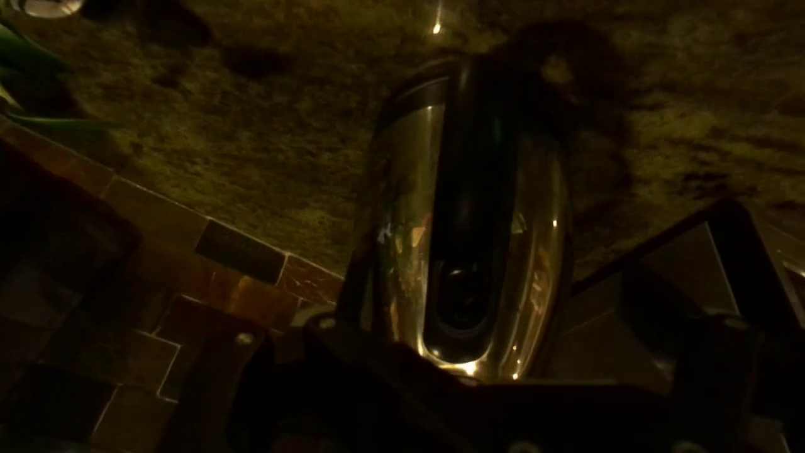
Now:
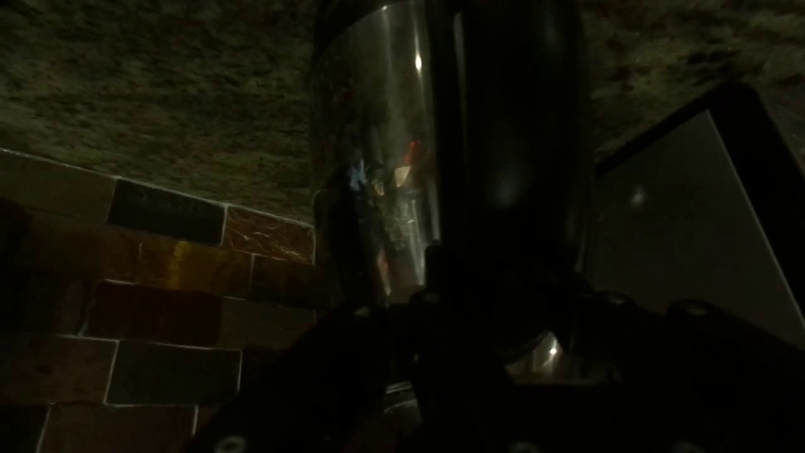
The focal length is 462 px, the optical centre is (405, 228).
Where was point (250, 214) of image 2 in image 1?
[305, 264]
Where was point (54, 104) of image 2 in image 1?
[182, 155]
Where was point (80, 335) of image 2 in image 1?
[153, 334]
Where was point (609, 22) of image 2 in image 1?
[609, 139]
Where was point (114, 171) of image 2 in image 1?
[208, 212]
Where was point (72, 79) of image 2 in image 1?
[199, 139]
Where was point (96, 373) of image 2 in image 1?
[158, 368]
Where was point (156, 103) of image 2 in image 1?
[253, 163]
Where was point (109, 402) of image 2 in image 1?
[161, 395]
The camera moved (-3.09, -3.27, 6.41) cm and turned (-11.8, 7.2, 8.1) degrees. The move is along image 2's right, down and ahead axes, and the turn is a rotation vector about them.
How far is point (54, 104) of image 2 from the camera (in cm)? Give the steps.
In image 1: (182, 155)
Lens distortion: small
Without the rotation = (182, 155) rotated by (11.8, -7.2, -8.1) degrees = (75, 85)
Parallax in x = 75 - 54 = 21 px
Pixels from centre = 75 - 405 = -330 px
Depth = (focal length * move right - pixels from centre * move ahead) / parallax = (462 * (-3.09) - (-330) * 6.41) / 21 = (-1427.58 - (-2115.3)) / 21 = 687.72 / 21 = 32.7 cm
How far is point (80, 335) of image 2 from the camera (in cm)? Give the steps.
In image 1: (153, 334)
Lens distortion: small
Without the rotation = (153, 334) rotated by (11.8, -7.2, -8.1) degrees = (94, 281)
Parallax in y = 281 - 335 = -54 px
Pixels from centre = 281 - 228 = 53 px
Depth = (focal length * move down - pixels from centre * move ahead) / parallax = (462 * (-3.27) - 53 * 6.41) / (-54) = (-1510.74 - 339.73) / (-54) = -1850.47 / (-54) = 34.3 cm
